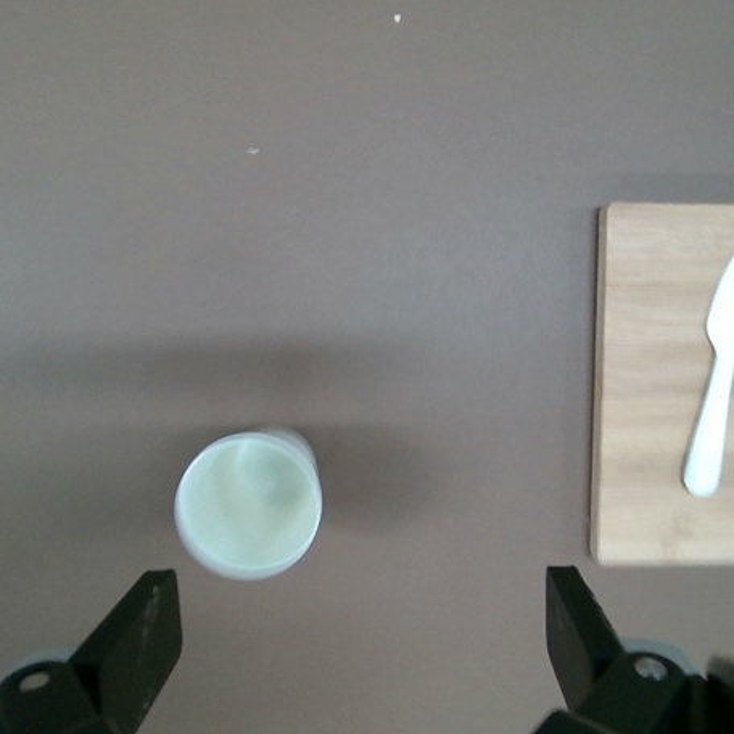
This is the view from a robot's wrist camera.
1. I need to point straight at the white plastic knife near column 729, row 303. How much left/right, how much up/down? Report lengths in centimeters.
22.5 centimetres right and 6.2 centimetres up
2. How far is the fingertip position from the white cup? Report lengths in centimeters.
20.5 centimetres
3. remaining fingertip advance to the white plastic knife near column 729, row 303? Report lengths in centimeters.
24.5 centimetres
